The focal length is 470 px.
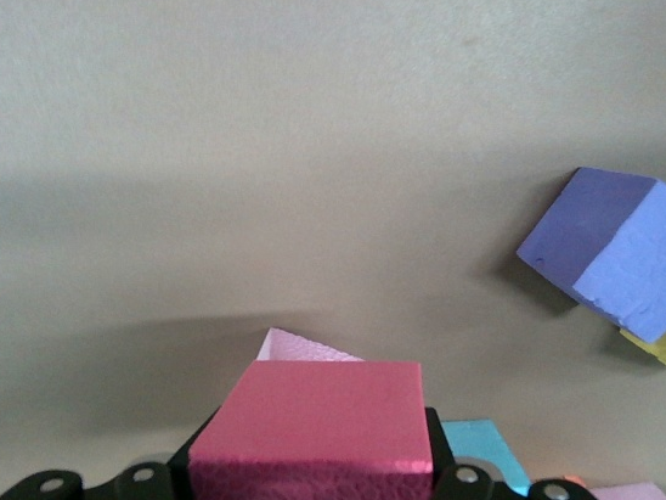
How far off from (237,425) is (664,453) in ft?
1.104

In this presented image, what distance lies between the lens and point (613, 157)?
9.99 inches

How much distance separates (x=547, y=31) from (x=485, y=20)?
1.30 inches

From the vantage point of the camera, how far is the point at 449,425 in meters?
0.289

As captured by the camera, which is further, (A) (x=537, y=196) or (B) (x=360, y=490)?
(A) (x=537, y=196)

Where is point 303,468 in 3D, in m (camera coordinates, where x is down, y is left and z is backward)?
(0.052, 0.007, -0.111)

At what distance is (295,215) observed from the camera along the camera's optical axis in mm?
249

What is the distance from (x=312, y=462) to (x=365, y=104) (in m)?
0.177

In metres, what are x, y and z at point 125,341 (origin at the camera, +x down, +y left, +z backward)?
(0.050, 0.113, -0.261)

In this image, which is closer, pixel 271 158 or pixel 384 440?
pixel 384 440

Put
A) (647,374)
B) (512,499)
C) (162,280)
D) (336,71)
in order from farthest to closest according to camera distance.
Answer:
(647,374), (162,280), (336,71), (512,499)

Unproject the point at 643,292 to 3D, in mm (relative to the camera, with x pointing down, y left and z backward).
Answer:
(20, -145, -212)

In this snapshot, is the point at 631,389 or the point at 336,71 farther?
the point at 631,389

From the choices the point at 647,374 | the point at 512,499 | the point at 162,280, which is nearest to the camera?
the point at 512,499

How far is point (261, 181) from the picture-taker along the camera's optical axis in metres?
0.243

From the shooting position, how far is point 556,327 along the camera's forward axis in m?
0.281

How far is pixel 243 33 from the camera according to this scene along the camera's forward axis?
223 millimetres

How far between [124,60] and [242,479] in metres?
0.194

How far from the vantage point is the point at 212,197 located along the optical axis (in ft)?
0.797

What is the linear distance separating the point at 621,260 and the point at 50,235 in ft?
0.901

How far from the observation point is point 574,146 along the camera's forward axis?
250mm

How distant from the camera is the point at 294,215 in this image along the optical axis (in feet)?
0.817

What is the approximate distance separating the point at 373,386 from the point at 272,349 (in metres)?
0.119
